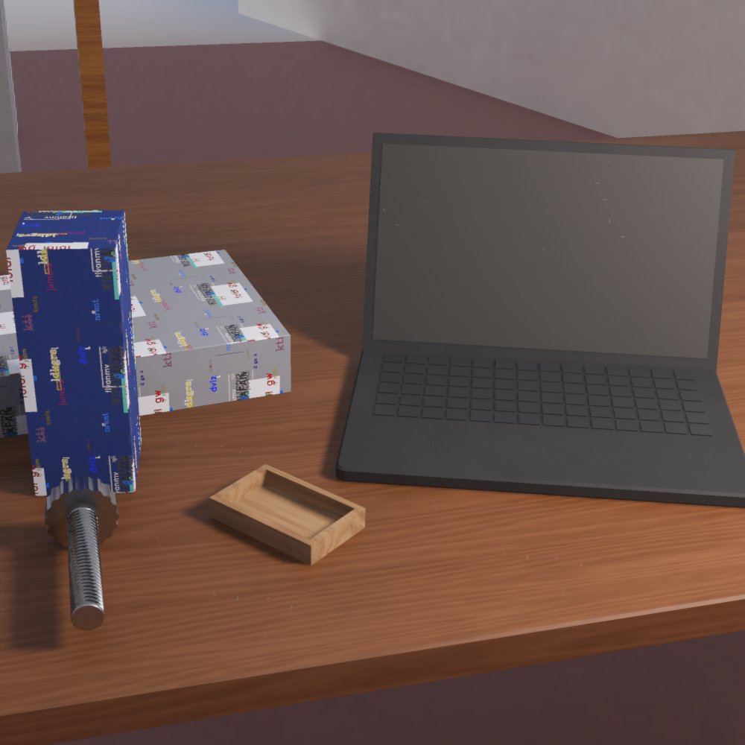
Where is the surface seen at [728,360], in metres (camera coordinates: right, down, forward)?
(0.318, -0.011, 1.108)

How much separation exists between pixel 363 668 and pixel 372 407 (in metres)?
0.29

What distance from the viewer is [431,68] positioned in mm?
4894

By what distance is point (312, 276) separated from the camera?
1.26 metres

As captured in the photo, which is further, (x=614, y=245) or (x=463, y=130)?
(x=463, y=130)

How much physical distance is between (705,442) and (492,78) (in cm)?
384.8

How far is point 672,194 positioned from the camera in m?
1.05

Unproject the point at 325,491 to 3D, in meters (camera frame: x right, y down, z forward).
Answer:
(-0.033, 0.083, 0.870)

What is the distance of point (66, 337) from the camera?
832 mm

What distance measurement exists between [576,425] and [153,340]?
343 millimetres

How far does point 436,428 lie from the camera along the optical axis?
96.2 cm

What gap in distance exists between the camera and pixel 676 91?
12.904 ft

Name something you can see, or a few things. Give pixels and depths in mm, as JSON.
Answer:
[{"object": "bolt", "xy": [81, 530], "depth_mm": 790}, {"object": "laptop", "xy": [545, 321], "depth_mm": 1070}]

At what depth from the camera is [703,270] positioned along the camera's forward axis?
1.05 m

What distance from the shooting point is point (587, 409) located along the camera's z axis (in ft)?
3.26

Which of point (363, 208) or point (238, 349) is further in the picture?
point (363, 208)

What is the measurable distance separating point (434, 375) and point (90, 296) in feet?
1.09

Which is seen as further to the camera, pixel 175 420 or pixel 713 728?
pixel 713 728
